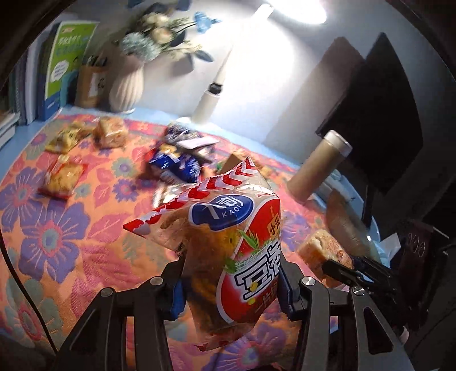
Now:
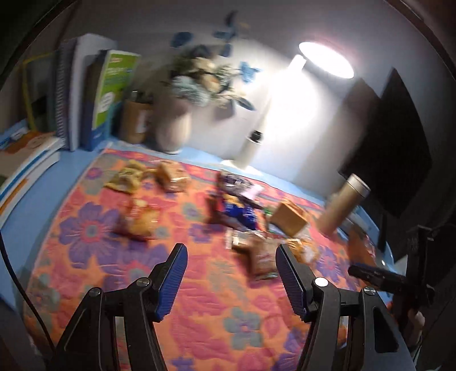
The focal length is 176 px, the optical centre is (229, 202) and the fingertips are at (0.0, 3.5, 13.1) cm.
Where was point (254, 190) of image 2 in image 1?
[200, 140]
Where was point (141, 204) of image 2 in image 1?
[64, 160]
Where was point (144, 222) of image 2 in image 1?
[60, 178]
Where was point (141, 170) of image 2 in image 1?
[78, 129]
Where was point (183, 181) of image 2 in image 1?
[117, 135]
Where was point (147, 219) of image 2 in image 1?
[63, 174]
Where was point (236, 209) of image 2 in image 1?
[170, 159]
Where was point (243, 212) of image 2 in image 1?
[180, 164]
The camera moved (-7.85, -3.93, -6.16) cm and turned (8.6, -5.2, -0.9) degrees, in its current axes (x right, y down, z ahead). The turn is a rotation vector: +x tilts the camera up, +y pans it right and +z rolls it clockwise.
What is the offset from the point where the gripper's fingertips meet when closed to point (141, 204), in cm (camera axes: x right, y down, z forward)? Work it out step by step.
Same point in image 1: (64, 160)
Lens distortion: too large to triangulate
Estimated depth ≈ 24.4 cm
Right of the camera ≈ -13.3 cm
Down from the camera ≈ 0.3 cm
From the fingertips = (right, down, depth) − fingertips = (-13.3, 0.3, 24.4) − (0.0, 3.5, 13.1) = (-13.3, -3.2, 11.3) cm
Would closing now pinch that exact spot? no
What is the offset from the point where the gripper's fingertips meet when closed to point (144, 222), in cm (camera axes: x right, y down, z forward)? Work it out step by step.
Same point in image 1: (60, 178)
Lens distortion: too large to triangulate
Estimated depth ≈ 22.7 cm
Right of the camera ≈ -12.0 cm
Down from the camera ≈ 2.9 cm
From the fingertips = (right, down, depth) − fingertips = (-12.0, 2.9, 22.7) − (0.0, 3.5, 13.1) = (-12.0, -0.6, 9.6) cm
Would closing now pinch that exact spot? no
